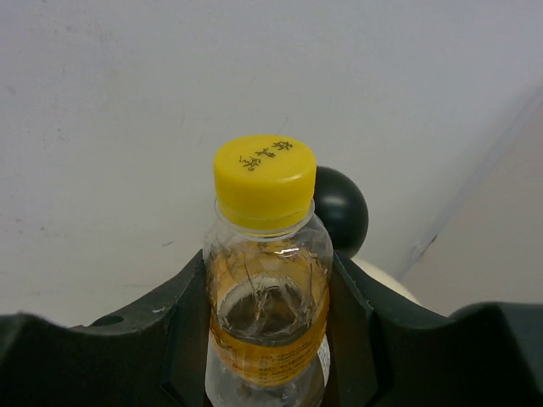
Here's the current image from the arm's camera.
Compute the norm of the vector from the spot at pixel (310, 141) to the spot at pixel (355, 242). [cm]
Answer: approx. 13 cm
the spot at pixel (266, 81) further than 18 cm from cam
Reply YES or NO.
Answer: YES
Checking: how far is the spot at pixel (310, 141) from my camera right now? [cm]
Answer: approx. 31 cm
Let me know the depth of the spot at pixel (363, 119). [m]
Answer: approx. 0.31 m
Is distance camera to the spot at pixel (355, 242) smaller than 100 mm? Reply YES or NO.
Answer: NO
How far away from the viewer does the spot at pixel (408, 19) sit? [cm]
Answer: approx. 26 cm
